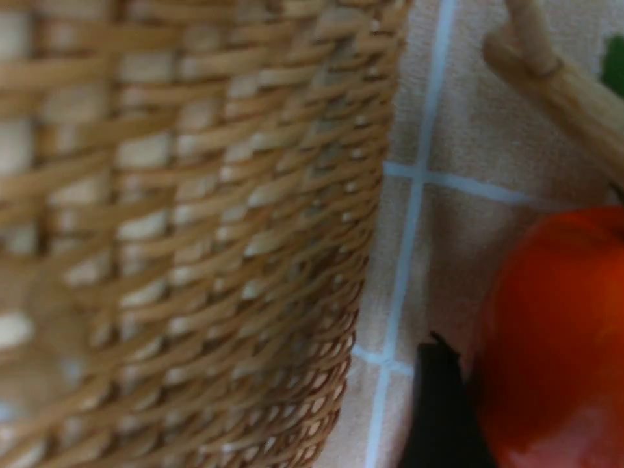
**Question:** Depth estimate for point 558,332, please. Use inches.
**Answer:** Approximately 4 in

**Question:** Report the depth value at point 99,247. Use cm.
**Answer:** Approximately 7 cm

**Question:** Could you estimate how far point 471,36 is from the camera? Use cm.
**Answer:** Approximately 12 cm

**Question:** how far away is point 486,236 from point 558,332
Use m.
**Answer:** Approximately 0.04 m

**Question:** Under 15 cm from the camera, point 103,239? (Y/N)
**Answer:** Y

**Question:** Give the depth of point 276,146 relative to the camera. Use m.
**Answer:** Approximately 0.10 m

